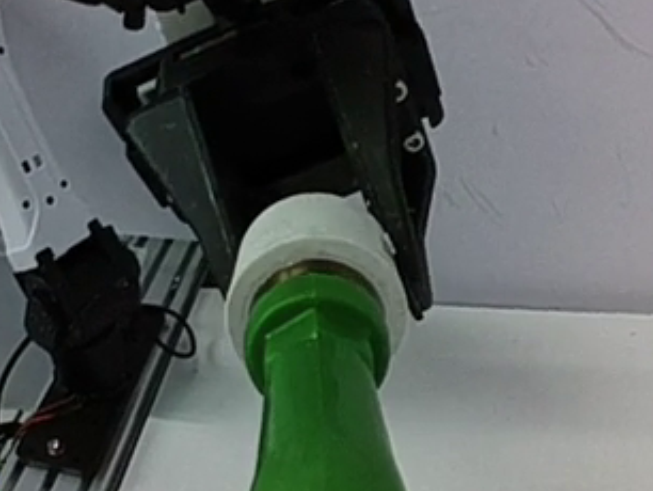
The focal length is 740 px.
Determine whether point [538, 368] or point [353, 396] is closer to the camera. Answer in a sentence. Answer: Point [353, 396] is nearer.
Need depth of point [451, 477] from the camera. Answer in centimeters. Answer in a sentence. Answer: I'd estimate 54.5 centimeters.
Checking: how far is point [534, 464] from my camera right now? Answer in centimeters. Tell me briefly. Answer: Close to 55.0 centimeters.
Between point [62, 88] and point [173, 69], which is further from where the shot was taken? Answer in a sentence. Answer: Point [62, 88] is the farther one.
